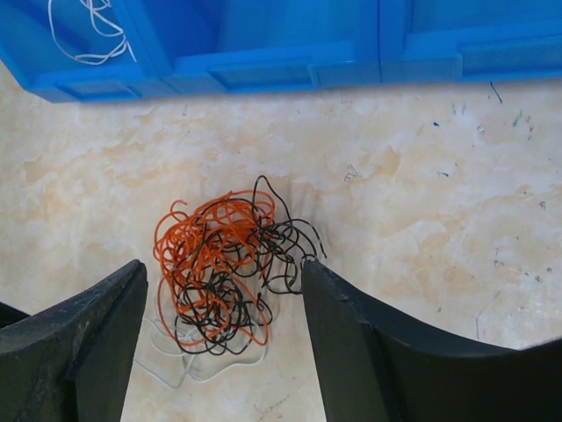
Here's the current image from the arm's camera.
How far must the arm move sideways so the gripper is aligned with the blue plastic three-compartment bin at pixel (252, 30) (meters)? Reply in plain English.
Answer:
To be in line with the blue plastic three-compartment bin at pixel (252, 30), the fingertips should slide 0.019 m to the right.
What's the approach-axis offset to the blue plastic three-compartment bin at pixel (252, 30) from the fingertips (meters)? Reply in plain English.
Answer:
Moving straight along its axis, the tool tip reaches the level of the blue plastic three-compartment bin at pixel (252, 30) after 0.237 m.
